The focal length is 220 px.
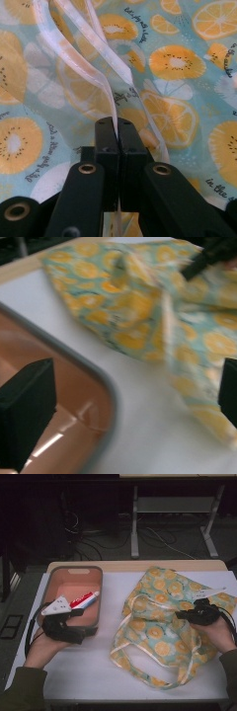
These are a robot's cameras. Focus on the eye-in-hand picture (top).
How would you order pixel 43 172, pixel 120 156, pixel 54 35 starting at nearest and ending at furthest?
pixel 120 156 → pixel 54 35 → pixel 43 172

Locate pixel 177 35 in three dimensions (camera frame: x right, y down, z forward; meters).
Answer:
(0.056, -0.079, 0.215)

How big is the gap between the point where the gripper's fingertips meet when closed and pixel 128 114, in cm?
2.7

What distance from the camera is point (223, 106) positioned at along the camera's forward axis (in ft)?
0.55

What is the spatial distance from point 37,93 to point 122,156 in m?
0.08

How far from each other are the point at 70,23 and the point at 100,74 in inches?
1.77

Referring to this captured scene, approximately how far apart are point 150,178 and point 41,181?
10.0 cm

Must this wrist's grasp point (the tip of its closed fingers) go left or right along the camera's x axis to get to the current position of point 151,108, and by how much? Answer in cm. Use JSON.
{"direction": "right", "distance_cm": 3.1}

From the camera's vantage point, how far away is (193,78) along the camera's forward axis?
18.6 centimetres

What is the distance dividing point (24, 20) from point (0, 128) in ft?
0.28

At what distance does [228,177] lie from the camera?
5.62 inches

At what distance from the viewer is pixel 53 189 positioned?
5.39 inches

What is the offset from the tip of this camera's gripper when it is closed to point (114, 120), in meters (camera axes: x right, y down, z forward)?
(0.004, -0.006, -0.015)

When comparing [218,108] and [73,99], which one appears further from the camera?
[218,108]

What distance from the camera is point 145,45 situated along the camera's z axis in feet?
0.69

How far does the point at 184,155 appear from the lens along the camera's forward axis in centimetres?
15.2

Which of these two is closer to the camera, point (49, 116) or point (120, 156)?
point (120, 156)

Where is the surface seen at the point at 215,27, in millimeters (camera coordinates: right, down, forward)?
(91, -85, 215)

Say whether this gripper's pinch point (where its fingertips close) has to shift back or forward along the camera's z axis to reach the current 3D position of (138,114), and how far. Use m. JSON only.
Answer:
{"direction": "forward", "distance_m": 0.025}

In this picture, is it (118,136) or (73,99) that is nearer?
(118,136)

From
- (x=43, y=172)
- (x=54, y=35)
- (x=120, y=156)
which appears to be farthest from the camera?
(x=43, y=172)

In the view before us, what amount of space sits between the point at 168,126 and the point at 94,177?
107 millimetres

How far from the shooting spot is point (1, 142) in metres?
0.16

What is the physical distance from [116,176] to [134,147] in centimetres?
1.2

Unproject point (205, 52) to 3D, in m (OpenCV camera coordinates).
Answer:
(0.077, -0.058, 0.201)

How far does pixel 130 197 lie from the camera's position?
0.08 metres

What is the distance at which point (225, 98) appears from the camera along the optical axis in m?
0.17
